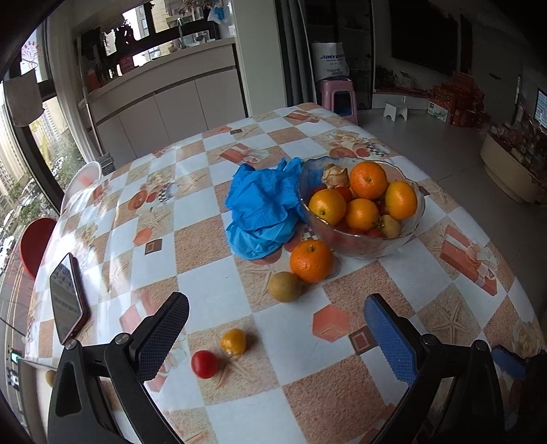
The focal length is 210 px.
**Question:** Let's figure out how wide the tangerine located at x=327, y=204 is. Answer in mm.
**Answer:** Maybe 31mm.

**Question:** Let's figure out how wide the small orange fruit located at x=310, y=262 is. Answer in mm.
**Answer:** Maybe 35mm.

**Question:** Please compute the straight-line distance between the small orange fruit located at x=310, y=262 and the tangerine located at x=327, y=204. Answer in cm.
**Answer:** That's roughly 5.0cm.

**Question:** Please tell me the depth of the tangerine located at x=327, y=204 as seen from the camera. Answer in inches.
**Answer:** Looks like 6.7in.

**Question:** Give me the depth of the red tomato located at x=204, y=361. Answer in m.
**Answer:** Close to 0.127m.

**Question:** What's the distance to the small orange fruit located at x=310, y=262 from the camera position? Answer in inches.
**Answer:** About 6.4in.

